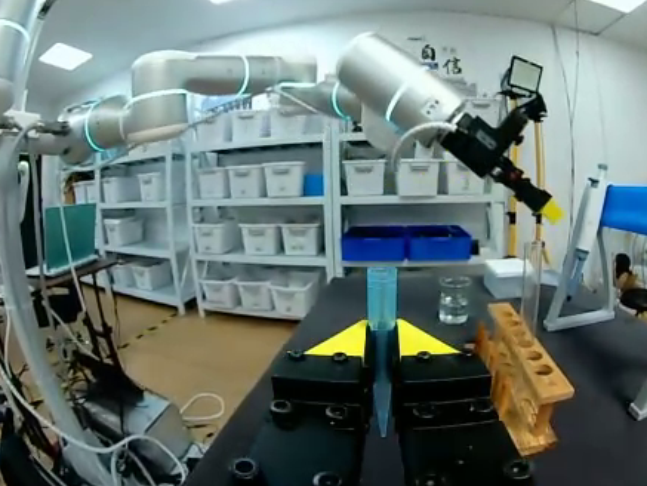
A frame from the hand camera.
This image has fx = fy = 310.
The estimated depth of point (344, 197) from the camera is 204 cm.
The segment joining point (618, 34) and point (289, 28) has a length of 334 cm.
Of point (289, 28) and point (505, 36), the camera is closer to point (505, 36).
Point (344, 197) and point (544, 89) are 200 cm apart.
